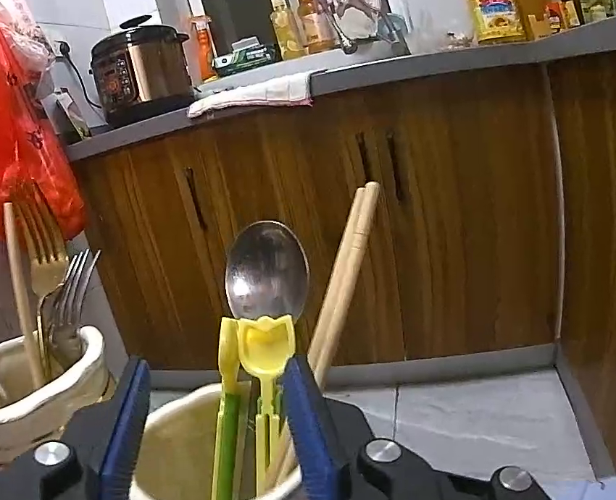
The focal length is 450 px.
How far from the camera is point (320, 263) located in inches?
40.63

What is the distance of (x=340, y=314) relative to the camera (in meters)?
0.162

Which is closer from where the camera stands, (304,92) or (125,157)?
(304,92)

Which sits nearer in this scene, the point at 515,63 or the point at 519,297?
the point at 515,63

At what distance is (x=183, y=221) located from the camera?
3.457ft

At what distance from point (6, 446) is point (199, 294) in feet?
3.325

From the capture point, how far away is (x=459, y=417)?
0.972 metres

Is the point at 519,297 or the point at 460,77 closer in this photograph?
the point at 460,77

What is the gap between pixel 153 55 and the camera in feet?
3.493

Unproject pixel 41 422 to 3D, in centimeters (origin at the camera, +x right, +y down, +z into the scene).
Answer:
(-9.1, 6.2, 12.8)

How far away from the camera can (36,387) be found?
0.596 ft

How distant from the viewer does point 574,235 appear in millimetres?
828

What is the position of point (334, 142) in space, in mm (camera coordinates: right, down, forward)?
(61, -227, 931)

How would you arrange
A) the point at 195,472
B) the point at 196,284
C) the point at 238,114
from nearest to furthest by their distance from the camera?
the point at 195,472 → the point at 238,114 → the point at 196,284

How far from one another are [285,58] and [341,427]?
1501 millimetres

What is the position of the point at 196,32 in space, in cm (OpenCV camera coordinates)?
(-38.4, -82.6, 150.0)

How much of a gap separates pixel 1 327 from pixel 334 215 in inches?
30.78

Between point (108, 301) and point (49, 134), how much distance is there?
1.761 ft

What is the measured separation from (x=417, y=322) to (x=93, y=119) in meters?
1.076

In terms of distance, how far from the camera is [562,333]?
957mm

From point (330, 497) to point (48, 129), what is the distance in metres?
0.998

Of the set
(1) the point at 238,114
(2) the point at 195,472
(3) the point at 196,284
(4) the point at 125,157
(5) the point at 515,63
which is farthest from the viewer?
(3) the point at 196,284

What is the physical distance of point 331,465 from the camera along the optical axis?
79 mm
